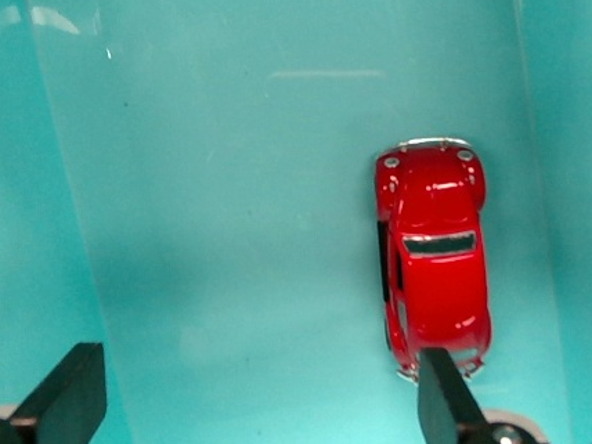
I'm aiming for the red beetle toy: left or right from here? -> right
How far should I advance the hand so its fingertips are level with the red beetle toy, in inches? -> 2.7
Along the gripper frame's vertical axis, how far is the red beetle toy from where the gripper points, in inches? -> up by 1.8
